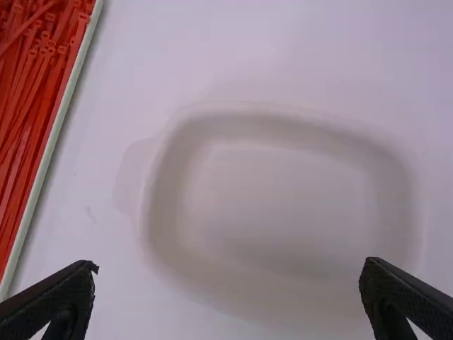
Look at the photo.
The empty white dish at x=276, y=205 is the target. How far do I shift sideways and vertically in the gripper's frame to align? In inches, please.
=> Shift 1.5 inches to the right and 2.0 inches down.
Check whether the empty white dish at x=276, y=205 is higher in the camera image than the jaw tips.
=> Yes.
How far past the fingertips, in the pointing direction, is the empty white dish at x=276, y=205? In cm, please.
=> 12.4 centimetres from the fingertips.
